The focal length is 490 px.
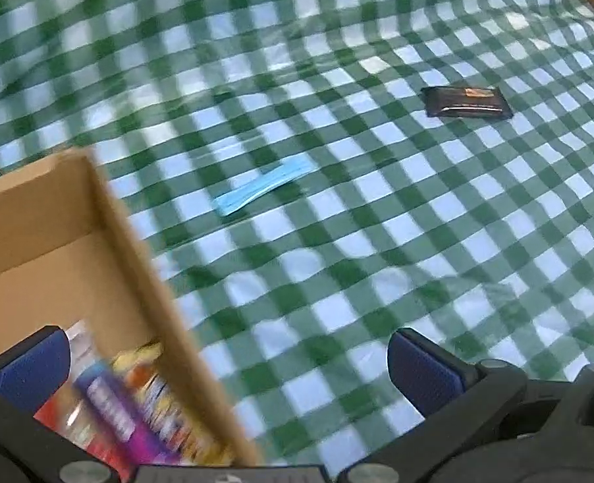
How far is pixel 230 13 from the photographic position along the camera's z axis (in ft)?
1.849

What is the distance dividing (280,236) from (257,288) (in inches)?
2.43

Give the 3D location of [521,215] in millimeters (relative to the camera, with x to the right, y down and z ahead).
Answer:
(250, -25, 504)

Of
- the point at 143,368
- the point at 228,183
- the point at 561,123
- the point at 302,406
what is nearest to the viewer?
the point at 143,368

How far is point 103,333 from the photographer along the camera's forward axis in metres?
0.376

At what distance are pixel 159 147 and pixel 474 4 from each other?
56.7 centimetres

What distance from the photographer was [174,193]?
498mm

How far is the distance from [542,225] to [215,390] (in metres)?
0.408

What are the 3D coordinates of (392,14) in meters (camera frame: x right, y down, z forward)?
(0.146, -0.325, 0.650)

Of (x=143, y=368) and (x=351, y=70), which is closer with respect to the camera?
(x=143, y=368)

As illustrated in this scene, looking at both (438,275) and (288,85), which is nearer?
(438,275)

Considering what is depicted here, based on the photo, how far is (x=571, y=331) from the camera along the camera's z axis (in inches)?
16.62

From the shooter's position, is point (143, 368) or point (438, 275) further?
point (438, 275)

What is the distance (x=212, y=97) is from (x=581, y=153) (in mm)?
489

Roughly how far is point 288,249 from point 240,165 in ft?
0.384

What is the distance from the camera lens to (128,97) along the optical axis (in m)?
0.554

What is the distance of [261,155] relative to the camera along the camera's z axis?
532 mm

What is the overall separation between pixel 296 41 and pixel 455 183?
28.0 centimetres

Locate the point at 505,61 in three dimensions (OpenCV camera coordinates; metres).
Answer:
(0.322, -0.262, 0.658)

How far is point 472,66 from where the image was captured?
648mm

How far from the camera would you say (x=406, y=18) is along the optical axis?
66.4cm

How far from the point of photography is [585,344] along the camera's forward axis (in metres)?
0.414

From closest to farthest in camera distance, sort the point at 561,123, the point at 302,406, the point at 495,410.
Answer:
the point at 495,410 → the point at 302,406 → the point at 561,123
